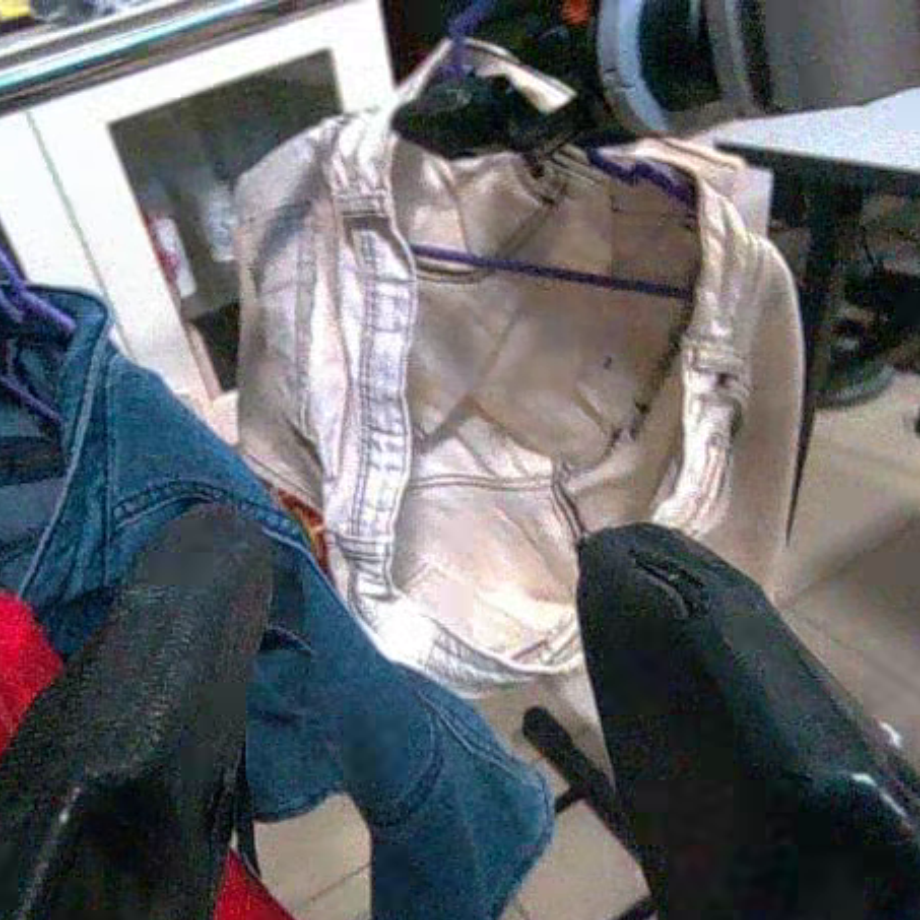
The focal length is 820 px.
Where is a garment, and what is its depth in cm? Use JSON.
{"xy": [468, 421], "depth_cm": 52.8}
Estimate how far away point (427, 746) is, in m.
0.362
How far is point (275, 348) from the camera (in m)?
0.498
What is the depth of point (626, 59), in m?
0.267
